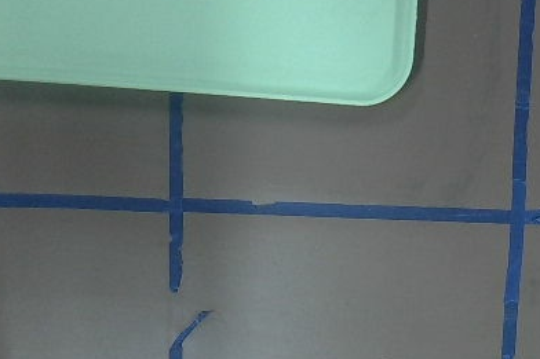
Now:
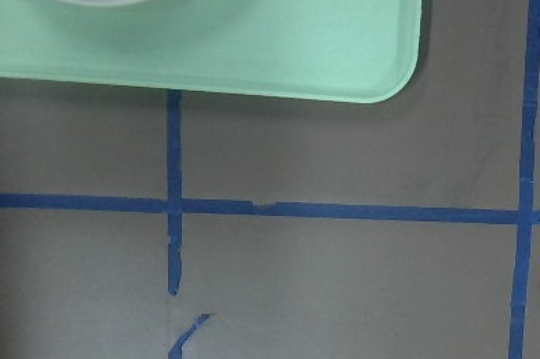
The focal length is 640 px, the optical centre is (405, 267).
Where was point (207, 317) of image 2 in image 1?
[207, 313]
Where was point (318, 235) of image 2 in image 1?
[316, 234]
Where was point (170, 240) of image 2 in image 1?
[171, 238]
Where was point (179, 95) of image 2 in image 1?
[181, 98]
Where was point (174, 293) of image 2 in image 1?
[175, 291]
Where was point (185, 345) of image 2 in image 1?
[185, 342]
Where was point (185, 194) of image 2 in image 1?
[186, 194]
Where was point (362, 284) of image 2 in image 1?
[359, 281]
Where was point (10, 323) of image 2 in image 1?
[14, 320]
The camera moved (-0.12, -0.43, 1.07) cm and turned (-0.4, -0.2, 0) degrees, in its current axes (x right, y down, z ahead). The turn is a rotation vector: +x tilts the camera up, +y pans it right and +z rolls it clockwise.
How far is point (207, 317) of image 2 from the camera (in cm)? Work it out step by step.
Match in image 1: (207, 313)
Lens distortion: small
Without the rotation = (207, 313) rotated by (0.4, 0.2, 0) degrees = (210, 308)
Parallax in y = 308 − 317 = -9 px, too small to triangulate
Depth ≈ 45.2 cm
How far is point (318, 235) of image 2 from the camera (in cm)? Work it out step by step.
Match in image 1: (316, 234)
Lens distortion: small
Without the rotation = (316, 234) rotated by (0.4, 0.2, 0) degrees = (318, 230)
Parallax in y = 230 − 235 = -5 px, too small to triangulate
Depth ≈ 44.4 cm
